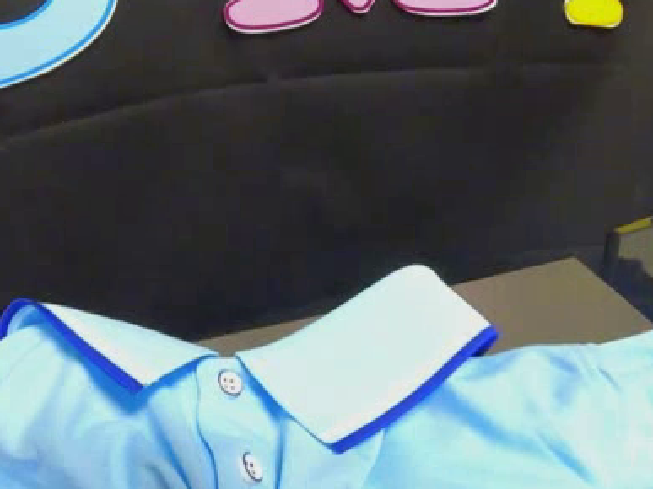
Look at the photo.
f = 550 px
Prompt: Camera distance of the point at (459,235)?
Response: 31.1 in.

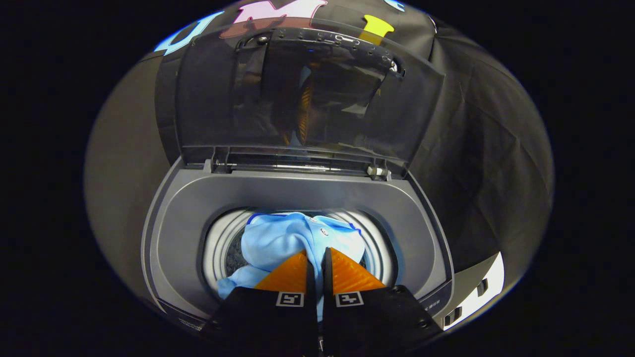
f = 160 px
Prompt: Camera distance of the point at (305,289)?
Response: 3.1 in.

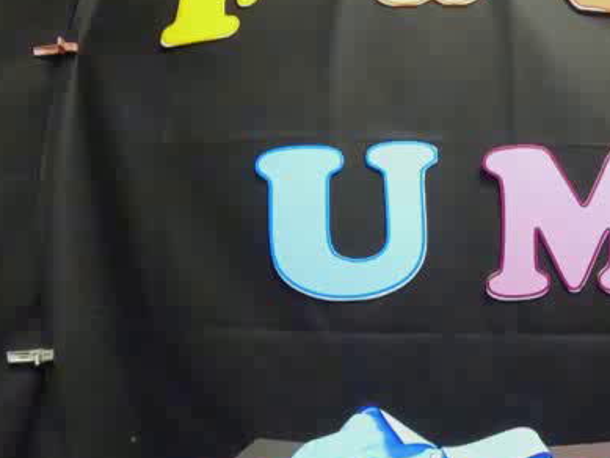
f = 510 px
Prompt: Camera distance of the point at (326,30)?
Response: 36.7 in.

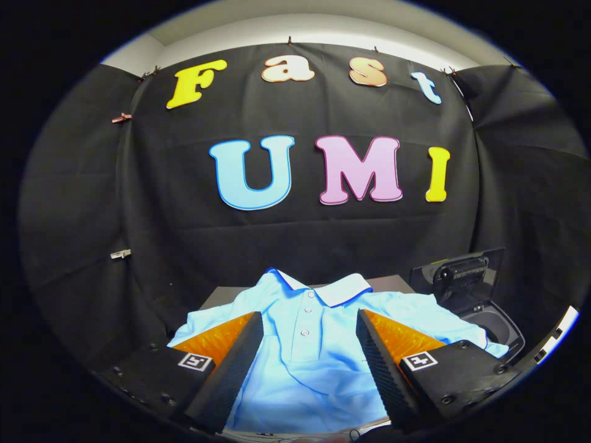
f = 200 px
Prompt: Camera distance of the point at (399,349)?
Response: 2.9 in.

